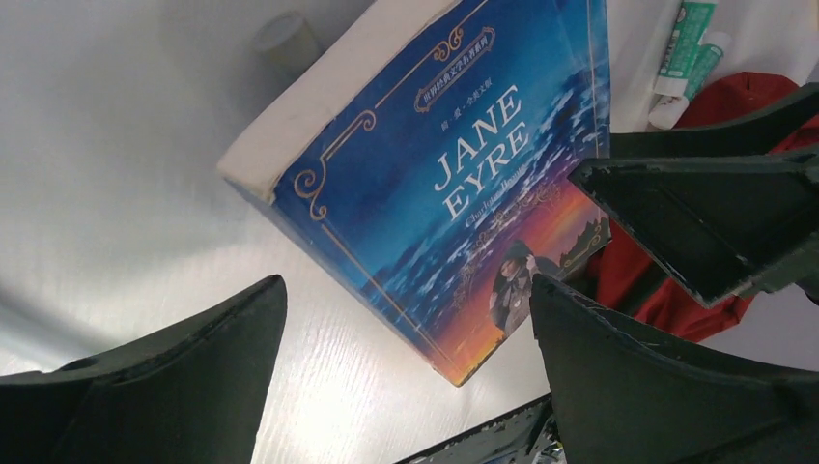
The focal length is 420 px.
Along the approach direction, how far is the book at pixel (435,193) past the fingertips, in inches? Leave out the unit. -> 1.1
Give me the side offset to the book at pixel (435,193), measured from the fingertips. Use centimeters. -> 1.0 right
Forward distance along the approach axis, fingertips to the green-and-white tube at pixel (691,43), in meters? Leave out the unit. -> 0.195
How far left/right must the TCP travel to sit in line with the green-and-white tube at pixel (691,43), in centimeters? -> 19.2 right
